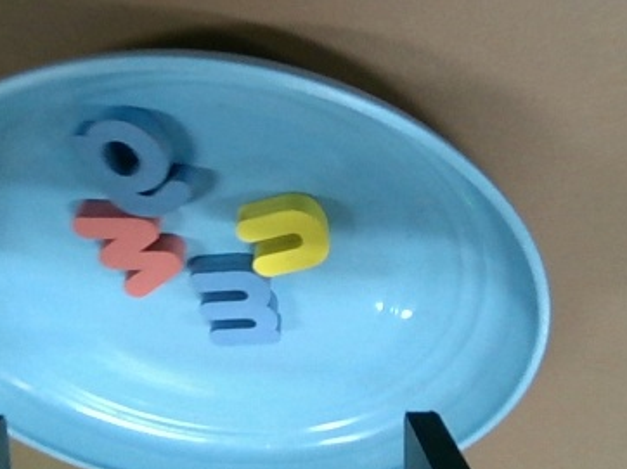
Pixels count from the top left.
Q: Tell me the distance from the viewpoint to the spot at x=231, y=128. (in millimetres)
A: About 168 millimetres from the camera.
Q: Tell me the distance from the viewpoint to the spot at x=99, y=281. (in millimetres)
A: About 213 millimetres from the camera.
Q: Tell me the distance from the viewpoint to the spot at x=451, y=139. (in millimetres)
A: About 176 millimetres from the camera.
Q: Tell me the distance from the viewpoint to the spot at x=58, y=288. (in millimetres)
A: About 215 millimetres from the camera.
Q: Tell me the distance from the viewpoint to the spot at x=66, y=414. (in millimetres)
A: About 251 millimetres from the camera.
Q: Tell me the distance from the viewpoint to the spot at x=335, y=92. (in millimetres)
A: About 136 millimetres from the camera.
